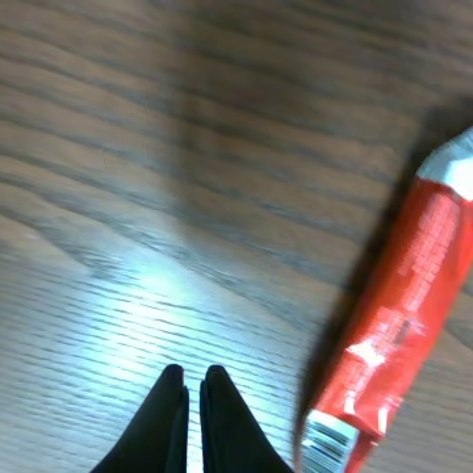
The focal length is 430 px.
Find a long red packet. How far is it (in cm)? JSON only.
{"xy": [468, 178], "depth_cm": 12.8}
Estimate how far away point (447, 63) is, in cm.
13.5
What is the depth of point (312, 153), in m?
0.14
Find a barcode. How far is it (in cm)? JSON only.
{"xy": [327, 444], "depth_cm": 15.3}
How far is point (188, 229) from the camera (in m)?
0.15
